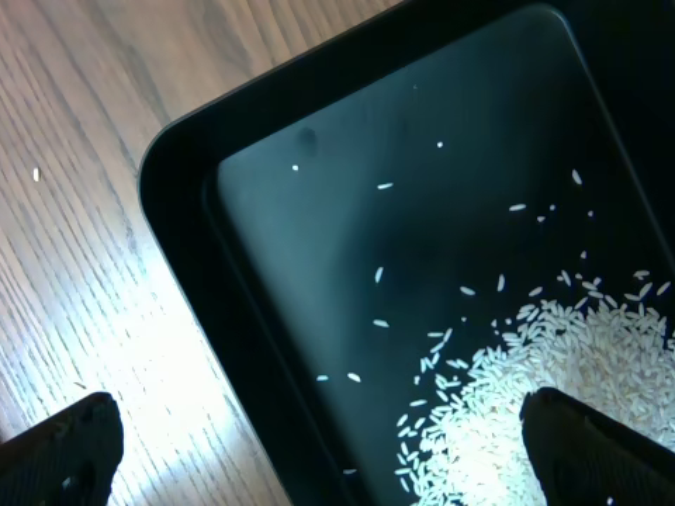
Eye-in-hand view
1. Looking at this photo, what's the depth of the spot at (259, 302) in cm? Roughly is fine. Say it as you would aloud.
twenty centimetres
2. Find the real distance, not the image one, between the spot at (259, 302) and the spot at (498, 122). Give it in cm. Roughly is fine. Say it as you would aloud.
twelve centimetres
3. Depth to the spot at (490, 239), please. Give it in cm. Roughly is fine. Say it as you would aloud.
nineteen centimetres
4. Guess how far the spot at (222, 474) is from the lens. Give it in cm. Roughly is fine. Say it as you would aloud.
twenty-one centimetres
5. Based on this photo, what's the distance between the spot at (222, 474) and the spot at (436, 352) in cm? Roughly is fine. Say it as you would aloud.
eleven centimetres
